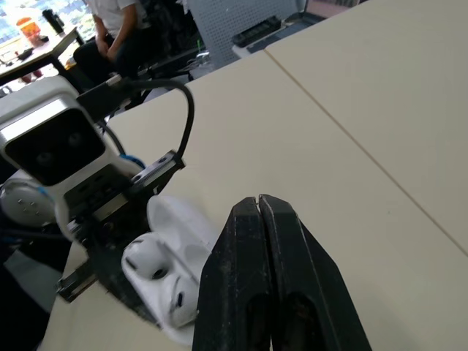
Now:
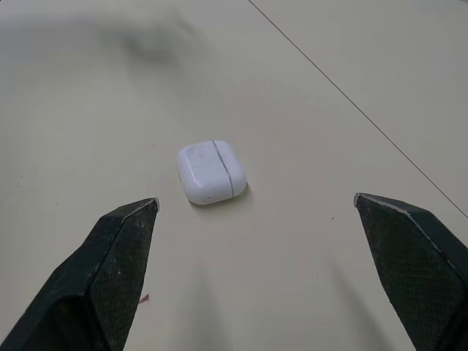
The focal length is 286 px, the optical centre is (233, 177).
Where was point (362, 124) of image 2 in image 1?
[446, 249]
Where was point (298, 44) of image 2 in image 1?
[353, 134]
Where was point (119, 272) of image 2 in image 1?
on the gripper
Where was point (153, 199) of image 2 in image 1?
on the gripper
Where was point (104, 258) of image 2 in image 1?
on the gripper
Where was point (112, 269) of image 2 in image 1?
on the gripper
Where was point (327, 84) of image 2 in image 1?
[393, 190]
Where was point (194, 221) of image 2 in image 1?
out of view
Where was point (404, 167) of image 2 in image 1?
out of view
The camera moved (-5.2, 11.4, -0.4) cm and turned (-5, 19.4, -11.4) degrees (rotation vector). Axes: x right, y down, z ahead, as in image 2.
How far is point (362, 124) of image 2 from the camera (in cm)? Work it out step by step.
Match in image 1: (446, 249)
Lens distortion: too large to triangulate
Estimated depth ≈ 28.0 cm
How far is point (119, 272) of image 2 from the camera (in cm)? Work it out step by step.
Match in image 1: it moves with the camera, so can't triangulate
Estimated depth ≈ 6.9 cm
